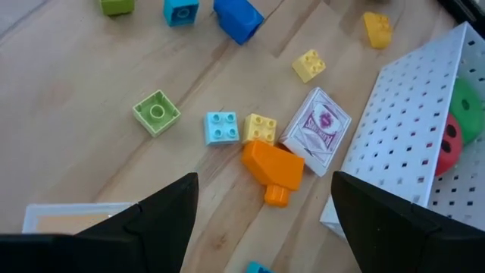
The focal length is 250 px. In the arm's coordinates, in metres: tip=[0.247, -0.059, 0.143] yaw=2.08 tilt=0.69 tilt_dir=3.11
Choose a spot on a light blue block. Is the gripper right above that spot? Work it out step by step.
Light blue block: pixel (220, 120)
Spot straight below the gripper: (194, 190)
Error right in the image ≈ 0.018 m
Error up in the image ≈ 0.070 m
Image right, in the arm's axes = (cos(yaw), sin(yaw)) = (cos(2.08), sin(2.08)) = (-0.487, 0.873)
Image up, in the arm's axes = (-sin(yaw), cos(yaw)) = (-0.873, -0.487)
Move = error right * image right + error up * image up = 0.018 * (-0.487, 0.873) + 0.070 * (-0.873, -0.487) = (-0.070, -0.018) m
Target = tip + move = (0.247, -0.059) + (-0.070, -0.018) = (0.177, -0.077) m
Distance to move = sqrt((-0.070)^2 + (-0.018)^2) = 0.072 m
Lined up (within 0.02 m)? 0.072 >= 0.02, so no
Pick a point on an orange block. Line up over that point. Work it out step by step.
Orange block: pixel (275, 166)
Spot straight below the gripper: (194, 190)
Error right in the image ≈ 0.077 m
Error up in the image ≈ 0.025 m
Image right, in the arm's axes = (cos(yaw), sin(yaw)) = (cos(2.08), sin(2.08)) = (-0.487, 0.873)
Image up, in the arm's axes = (-sin(yaw), cos(yaw)) = (-0.873, -0.487)
Move = error right * image right + error up * image up = 0.077 * (-0.487, 0.873) + 0.025 * (-0.873, -0.487) = (-0.059, 0.055) m
Target = tip + move = (0.247, -0.059) + (-0.059, 0.055) = (0.188, -0.004) m
Distance to move = sqrt((-0.059)^2 + 0.055^2) = 0.081 m
Lined up before moving (within 0.02 m)? 0.081 >= 0.02, so no
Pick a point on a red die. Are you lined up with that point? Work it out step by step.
Red die: pixel (452, 142)
Spot straight below the gripper: (194, 190)
Error right in the image ≈ 0.285 m
Error up in the image ≈ 0.055 m
Image right, in the arm's axes = (cos(yaw), sin(yaw)) = (cos(2.08), sin(2.08)) = (-0.487, 0.873)
Image up, in the arm's axes = (-sin(yaw), cos(yaw)) = (-0.873, -0.487)
Move = error right * image right + error up * image up = 0.285 * (-0.487, 0.873) + 0.055 * (-0.873, -0.487) = (-0.187, 0.222) m
Target = tip + move = (0.247, -0.059) + (-0.187, 0.222) = (0.060, 0.163) m
Distance to move = sqrt((-0.187)^2 + 0.222^2) = 0.290 m
Lined up (within 0.02 m)? 0.290 >= 0.02, so no
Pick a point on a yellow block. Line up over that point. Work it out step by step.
Yellow block: pixel (308, 65)
Spot straight below the gripper: (194, 190)
Error right in the image ≈ 0.139 m
Error up in the image ≈ 0.162 m
Image right, in the arm's axes = (cos(yaw), sin(yaw)) = (cos(2.08), sin(2.08)) = (-0.487, 0.873)
Image up, in the arm's axes = (-sin(yaw), cos(yaw)) = (-0.873, -0.487)
Move = error right * image right + error up * image up = 0.139 * (-0.487, 0.873) + 0.162 * (-0.873, -0.487) = (-0.209, 0.042) m
Target = tip + move = (0.247, -0.059) + (-0.209, 0.042) = (0.038, -0.017) m
Distance to move = sqrt((-0.209)^2 + 0.042^2) = 0.213 m
Lined up before moving (within 0.02 m)? 0.213 >= 0.02, so no
